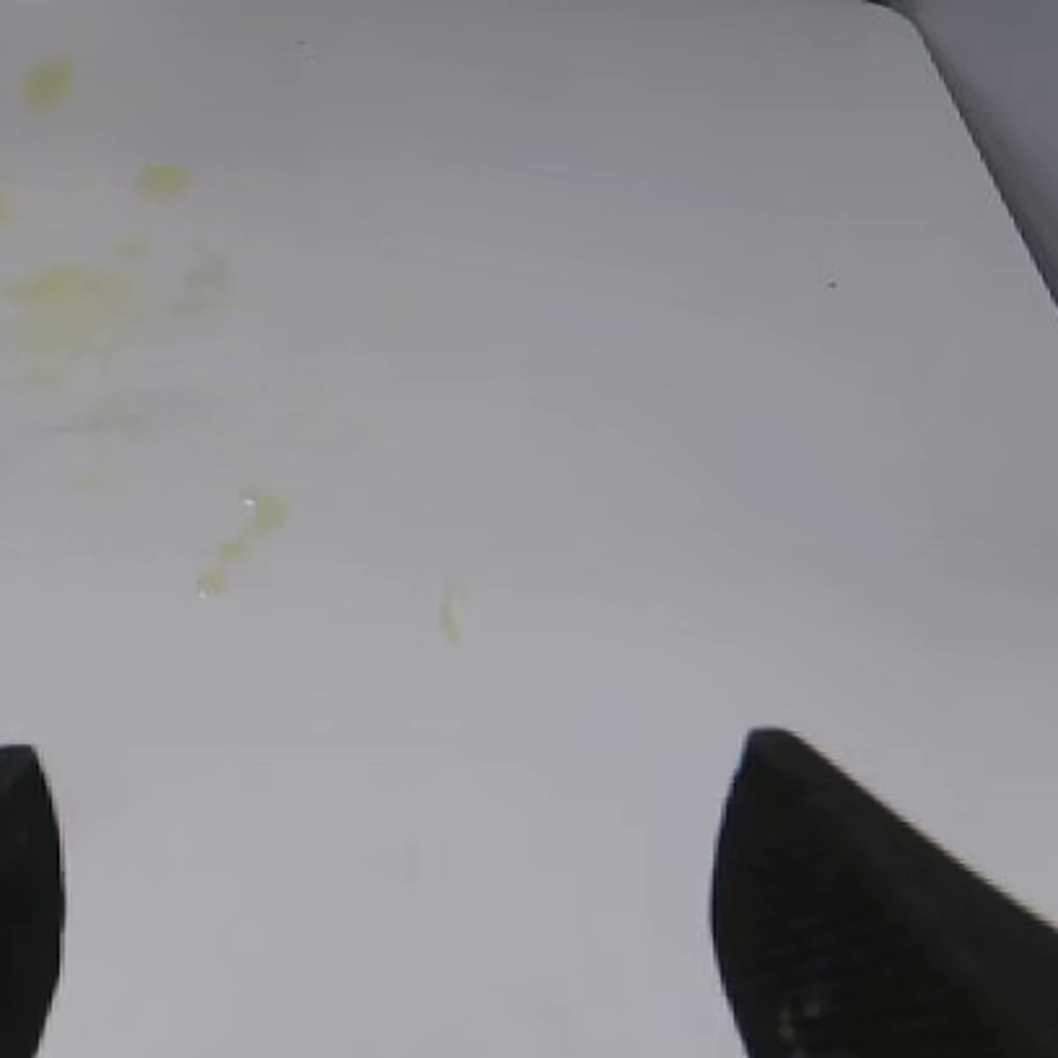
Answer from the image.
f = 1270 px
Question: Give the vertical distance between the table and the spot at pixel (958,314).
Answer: Roughly 0 mm.

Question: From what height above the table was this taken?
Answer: Roughly 312 mm.

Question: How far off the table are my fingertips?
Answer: Roughly 201 mm.

